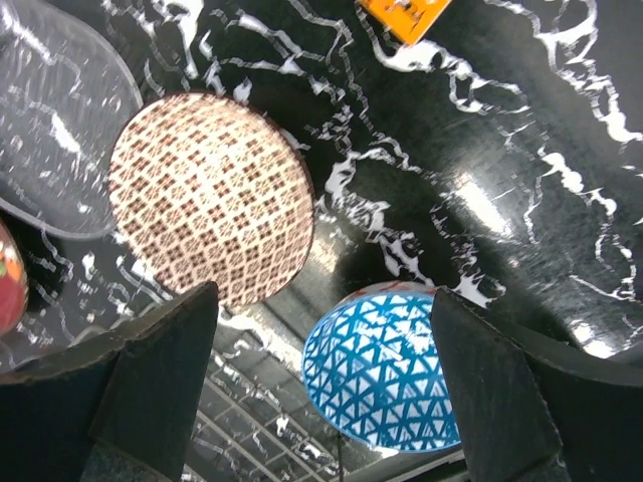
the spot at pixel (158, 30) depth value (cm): 23
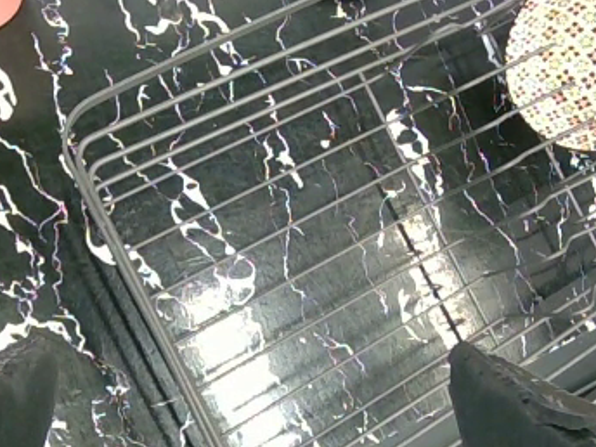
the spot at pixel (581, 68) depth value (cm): 44
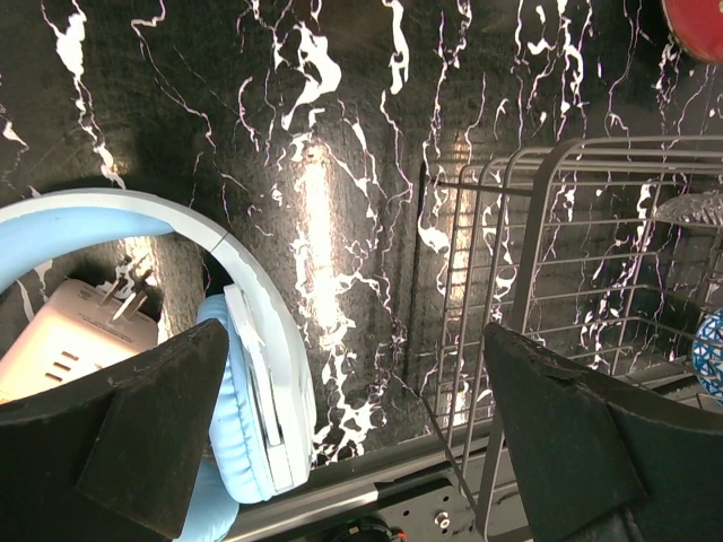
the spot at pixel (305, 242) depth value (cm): 29
